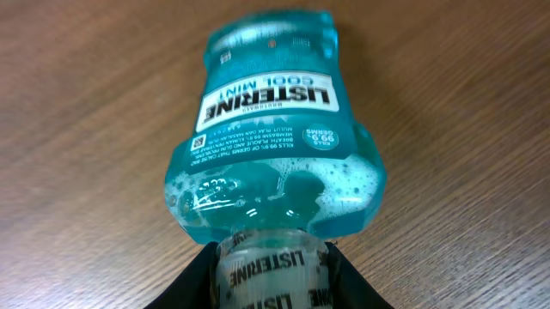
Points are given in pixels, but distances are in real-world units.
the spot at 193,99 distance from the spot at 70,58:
4.2 inches
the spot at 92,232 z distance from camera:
6.9 inches
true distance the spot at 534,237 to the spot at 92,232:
10.1 inches
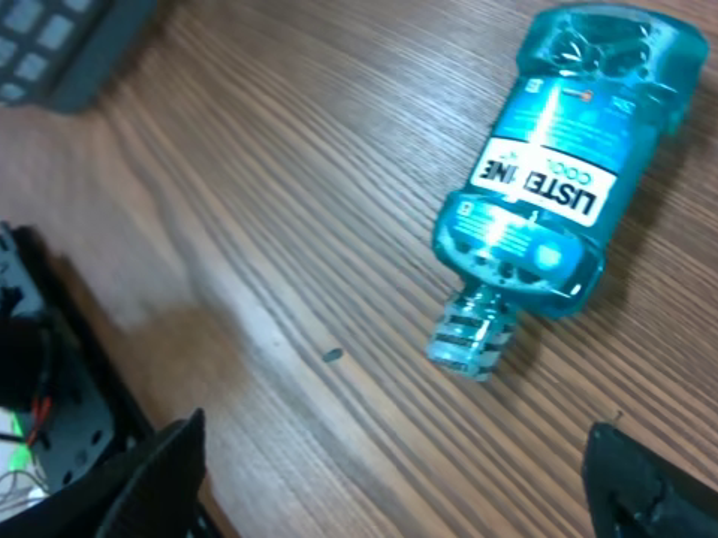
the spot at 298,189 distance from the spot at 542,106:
6.1 inches
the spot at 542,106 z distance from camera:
8.1 inches
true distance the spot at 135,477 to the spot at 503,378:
7.2 inches
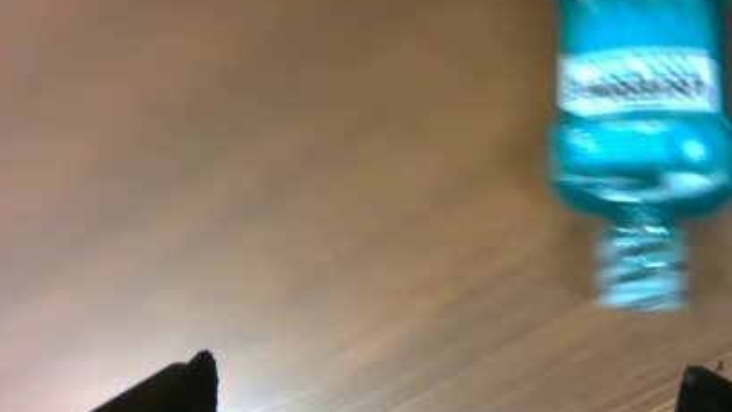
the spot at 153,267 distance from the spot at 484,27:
8.7 inches
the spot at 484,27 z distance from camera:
11.1 inches
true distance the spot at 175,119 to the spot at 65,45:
4.5 inches
